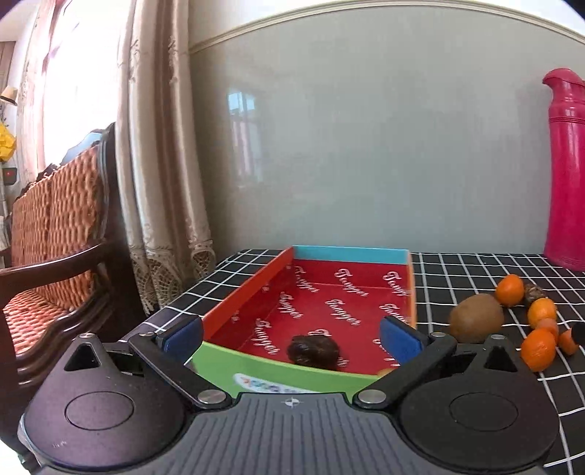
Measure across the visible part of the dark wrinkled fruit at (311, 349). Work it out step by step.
Real span ≈ 4.5 cm
Opposite edges: (287, 346), (340, 354)
Apparent span = √((340 - 287)² + (354 - 346)²) = 54 px
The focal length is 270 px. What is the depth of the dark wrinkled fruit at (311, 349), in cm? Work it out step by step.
Distance from the camera = focal length · real span / apparent span = 270 · 4.5 / 54 = 22.5 cm
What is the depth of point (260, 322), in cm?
31.5
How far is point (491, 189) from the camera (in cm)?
43.5
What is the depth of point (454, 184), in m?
0.464
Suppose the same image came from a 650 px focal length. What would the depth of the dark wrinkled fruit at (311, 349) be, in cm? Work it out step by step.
Distance from the camera = focal length · real span / apparent span = 650 · 4.5 / 54 = 54.2 cm
